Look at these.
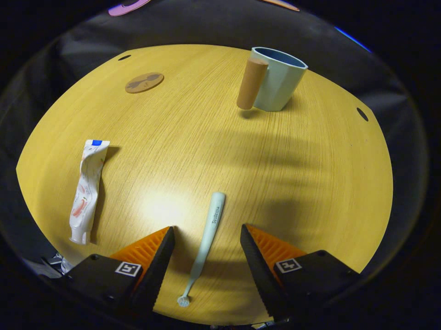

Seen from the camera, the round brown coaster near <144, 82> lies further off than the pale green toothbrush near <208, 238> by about 8.9 cm.
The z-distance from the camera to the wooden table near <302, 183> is 16.5 cm.
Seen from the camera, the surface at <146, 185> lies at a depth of 15.0 cm.
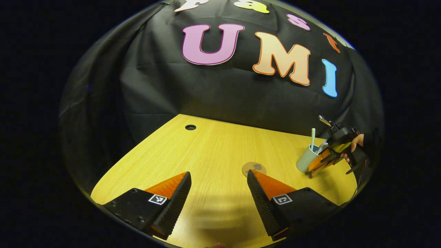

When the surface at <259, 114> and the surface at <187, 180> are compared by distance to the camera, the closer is the surface at <187, 180>.
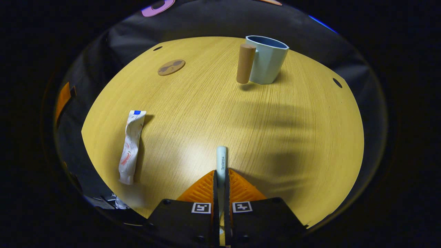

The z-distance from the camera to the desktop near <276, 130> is 15.8 cm.
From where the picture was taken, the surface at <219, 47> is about 27.3 cm away.
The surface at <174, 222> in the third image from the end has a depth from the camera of 13.8 cm.
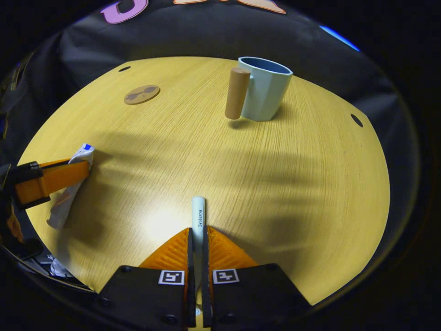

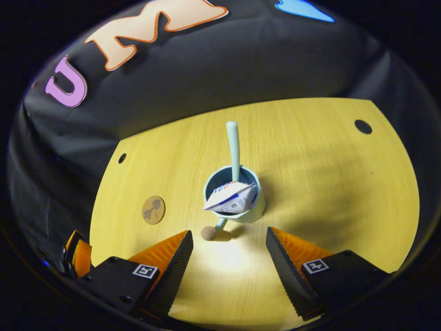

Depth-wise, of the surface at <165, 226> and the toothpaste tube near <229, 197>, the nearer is the toothpaste tube near <229, 197>.
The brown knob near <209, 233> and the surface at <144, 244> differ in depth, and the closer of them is the brown knob near <209, 233>.
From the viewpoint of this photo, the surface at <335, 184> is 21.2 cm away.
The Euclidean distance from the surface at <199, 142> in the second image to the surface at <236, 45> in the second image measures 52.3 cm.
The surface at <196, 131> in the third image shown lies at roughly 16.6 cm from the camera.
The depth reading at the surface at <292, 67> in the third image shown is 22.3 cm.
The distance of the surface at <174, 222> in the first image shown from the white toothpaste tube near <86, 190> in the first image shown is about 11.8 cm.
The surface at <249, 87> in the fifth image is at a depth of 34.8 cm.
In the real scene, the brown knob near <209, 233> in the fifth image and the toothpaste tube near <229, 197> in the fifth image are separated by 5.6 cm, point to point.
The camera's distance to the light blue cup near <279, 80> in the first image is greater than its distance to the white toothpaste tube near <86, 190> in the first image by 2.7 cm.
